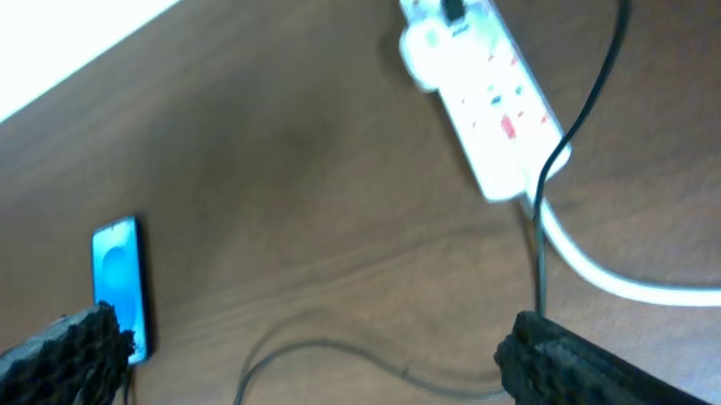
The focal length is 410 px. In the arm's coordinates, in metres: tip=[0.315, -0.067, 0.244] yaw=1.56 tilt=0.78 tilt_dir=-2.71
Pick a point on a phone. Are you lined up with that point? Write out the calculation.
Phone: pixel (117, 267)
Going straight down, the gripper lands at: (445, 300)
Gap right in the picture ≈ -0.365 m
Gap up in the picture ≈ 0.031 m
Picture right, in the arm's axes = (cos(yaw), sin(yaw)) = (cos(1.56), sin(1.56)) = (0.011, 1.000)
Picture up, in the arm's axes = (-sin(yaw), cos(yaw)) = (-1.000, 0.011)
Move = gap right × picture right + gap up × picture up = -0.365 × (0.011, 1.000) + 0.031 × (-1.000, 0.011) = (-0.035, -0.365) m
Target = tip + move = (0.315, -0.067) + (-0.035, -0.365) = (0.280, -0.432) m
Distance to move = √((-0.035)² + (-0.365)²) = 0.367 m
Lined up (within 0.02 m)? 0.367 ≥ 0.02, so no
